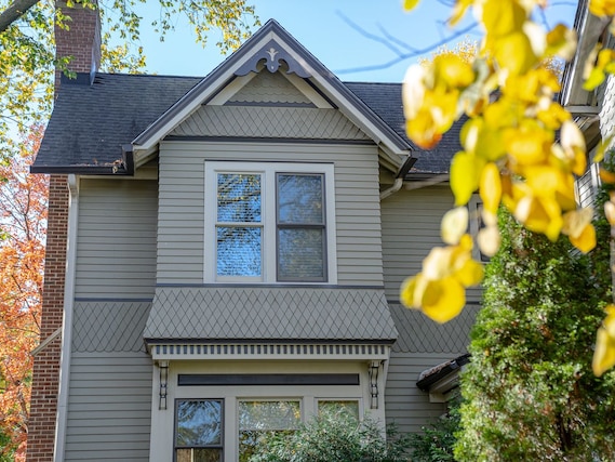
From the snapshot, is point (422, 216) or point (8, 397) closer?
point (422, 216)

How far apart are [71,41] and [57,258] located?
4.53 m

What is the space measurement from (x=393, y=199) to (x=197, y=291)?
3897mm

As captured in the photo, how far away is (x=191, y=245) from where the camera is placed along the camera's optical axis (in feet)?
39.9

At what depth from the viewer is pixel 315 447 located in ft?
33.8

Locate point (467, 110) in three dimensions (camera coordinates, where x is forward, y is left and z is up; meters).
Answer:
(2.22, -0.41, 0.31)

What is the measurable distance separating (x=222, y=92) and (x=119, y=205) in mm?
2369

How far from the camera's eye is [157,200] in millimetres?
13358

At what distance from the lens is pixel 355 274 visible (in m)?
12.3

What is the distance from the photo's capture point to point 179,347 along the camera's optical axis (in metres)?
11.6

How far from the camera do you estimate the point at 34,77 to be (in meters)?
21.7

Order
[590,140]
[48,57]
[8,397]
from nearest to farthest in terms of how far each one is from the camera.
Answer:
[590,140] < [48,57] < [8,397]

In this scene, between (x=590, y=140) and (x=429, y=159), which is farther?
(x=429, y=159)

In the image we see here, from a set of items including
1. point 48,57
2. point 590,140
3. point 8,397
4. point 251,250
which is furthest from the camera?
point 8,397

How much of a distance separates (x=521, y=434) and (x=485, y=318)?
1051 mm

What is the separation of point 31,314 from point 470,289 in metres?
14.3

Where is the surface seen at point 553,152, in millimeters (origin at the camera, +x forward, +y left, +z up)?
(2075, -593, 190)

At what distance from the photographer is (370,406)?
12092 millimetres

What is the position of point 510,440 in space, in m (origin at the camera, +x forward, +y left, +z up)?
(6.90, -1.63, -1.68)

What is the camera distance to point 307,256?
40.8ft

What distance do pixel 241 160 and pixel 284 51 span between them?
175cm

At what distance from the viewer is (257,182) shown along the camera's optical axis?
500 inches

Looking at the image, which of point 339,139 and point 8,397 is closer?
point 339,139
